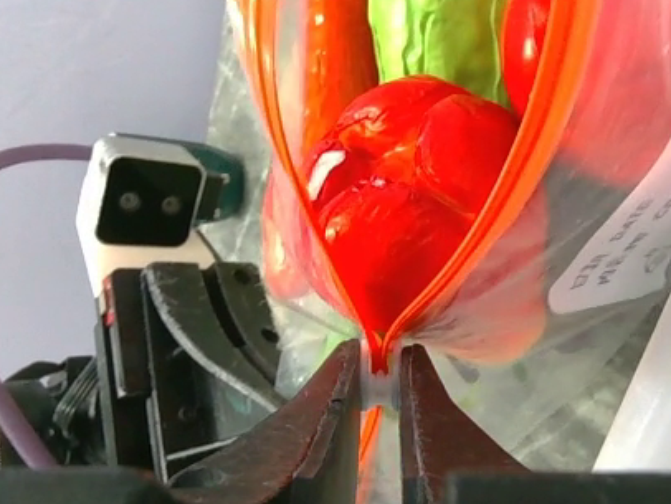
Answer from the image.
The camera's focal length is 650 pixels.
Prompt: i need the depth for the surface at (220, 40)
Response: The scene depth at the surface at (220, 40) is 68.4 centimeters.

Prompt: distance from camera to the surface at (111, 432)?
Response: From where the picture was taken, the surface at (111, 432) is about 25.7 centimeters away.

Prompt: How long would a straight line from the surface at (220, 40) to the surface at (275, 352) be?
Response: The vector from the surface at (220, 40) to the surface at (275, 352) has a length of 50.8 centimeters.

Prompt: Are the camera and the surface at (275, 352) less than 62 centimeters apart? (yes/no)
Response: yes

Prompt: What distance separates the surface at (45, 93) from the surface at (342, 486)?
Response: A string stretched from the surface at (45, 93) to the surface at (342, 486) would measure 66.0 centimeters.

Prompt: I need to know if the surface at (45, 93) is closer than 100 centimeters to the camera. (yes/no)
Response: yes

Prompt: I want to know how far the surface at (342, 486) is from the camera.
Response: The camera's distance to the surface at (342, 486) comes out to 9.5 centimeters.

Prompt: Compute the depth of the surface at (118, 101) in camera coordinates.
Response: The surface at (118, 101) appears at a camera distance of 69.6 centimeters.

